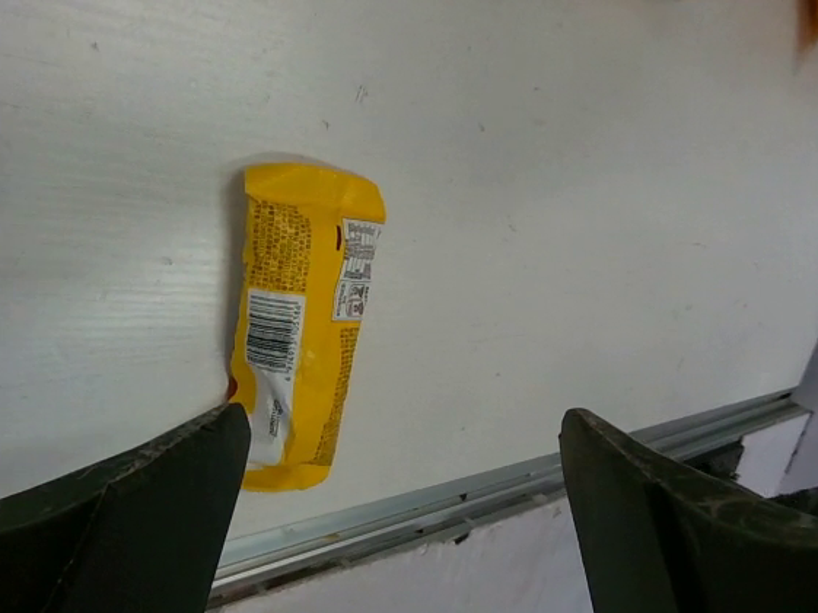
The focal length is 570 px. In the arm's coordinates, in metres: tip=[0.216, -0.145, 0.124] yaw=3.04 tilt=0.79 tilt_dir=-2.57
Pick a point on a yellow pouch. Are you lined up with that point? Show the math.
Yellow pouch: pixel (314, 219)
Where the gripper would land if lowered straight down: (261, 322)
Error right in the image: about 0.027 m
Error up in the image: about 0.035 m
Image right, in the arm's axes = (cos(yaw), sin(yaw)) = (cos(3.04), sin(3.04)) = (-0.995, 0.101)
Image up, in the arm's axes = (-sin(yaw), cos(yaw)) = (-0.101, -0.995)
Move = error right * image right + error up * image up = 0.027 * (-0.995, 0.101) + 0.035 * (-0.101, -0.995) = (-0.030, -0.032) m
Target = tip + move = (0.216, -0.145) + (-0.030, -0.032) = (0.186, -0.177) m
Distance to move = sqrt((-0.030)^2 + (-0.032)^2) = 0.044 m
Lined up (within 0.02 m)? 0.044 >= 0.02, so no
